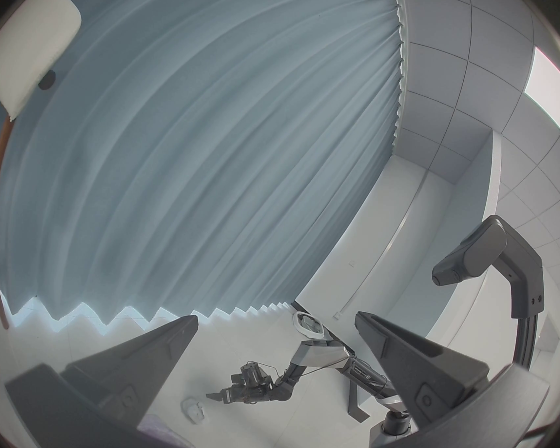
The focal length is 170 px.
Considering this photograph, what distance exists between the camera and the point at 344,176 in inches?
51.98

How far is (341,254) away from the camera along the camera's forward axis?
2.22 m

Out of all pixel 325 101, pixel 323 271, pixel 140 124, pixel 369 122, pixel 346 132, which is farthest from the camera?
pixel 323 271

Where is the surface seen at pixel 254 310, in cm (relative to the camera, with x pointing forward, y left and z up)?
(147.2, 23.8, -81.6)

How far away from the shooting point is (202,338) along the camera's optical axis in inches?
30.18

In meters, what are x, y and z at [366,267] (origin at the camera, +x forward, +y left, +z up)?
(2.036, -1.134, -0.555)

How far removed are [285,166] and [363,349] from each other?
230.7cm

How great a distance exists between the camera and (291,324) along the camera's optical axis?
5.519 feet

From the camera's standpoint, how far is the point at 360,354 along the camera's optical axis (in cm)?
165.2

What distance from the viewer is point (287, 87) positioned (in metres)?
0.60

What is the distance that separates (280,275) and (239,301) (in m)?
0.42

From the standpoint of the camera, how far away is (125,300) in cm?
51.6

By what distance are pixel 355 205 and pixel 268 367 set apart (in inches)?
75.80

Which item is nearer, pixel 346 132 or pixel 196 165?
pixel 196 165

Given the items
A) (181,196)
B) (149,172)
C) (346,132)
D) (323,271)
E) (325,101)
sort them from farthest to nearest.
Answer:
(323,271) → (346,132) → (325,101) → (181,196) → (149,172)

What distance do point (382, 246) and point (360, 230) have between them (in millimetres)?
365

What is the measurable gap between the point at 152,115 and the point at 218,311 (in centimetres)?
121.8

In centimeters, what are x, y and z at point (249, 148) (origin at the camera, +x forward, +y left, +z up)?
(61.8, 11.5, 29.1)

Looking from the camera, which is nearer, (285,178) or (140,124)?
(140,124)

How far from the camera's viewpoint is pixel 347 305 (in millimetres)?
1980

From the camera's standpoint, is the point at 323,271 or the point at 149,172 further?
the point at 323,271

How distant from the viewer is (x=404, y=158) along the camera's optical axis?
2.21 m

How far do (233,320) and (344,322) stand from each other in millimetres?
1534
